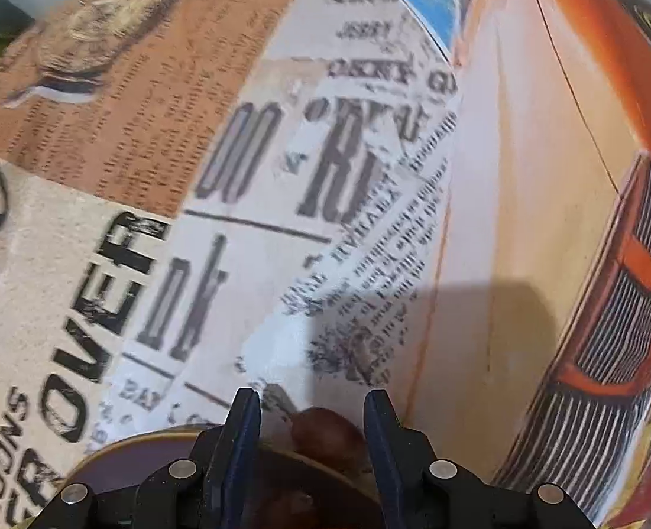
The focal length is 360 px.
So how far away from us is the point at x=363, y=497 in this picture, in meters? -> It's about 0.102 m away.
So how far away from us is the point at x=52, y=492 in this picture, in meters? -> It's about 0.118 m away.
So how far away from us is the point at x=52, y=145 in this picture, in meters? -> It's about 0.182 m away.
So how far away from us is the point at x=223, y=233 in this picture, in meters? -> It's about 0.159 m away.
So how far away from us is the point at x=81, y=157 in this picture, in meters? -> It's about 0.180 m away.
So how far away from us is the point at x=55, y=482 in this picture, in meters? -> It's about 0.120 m away.
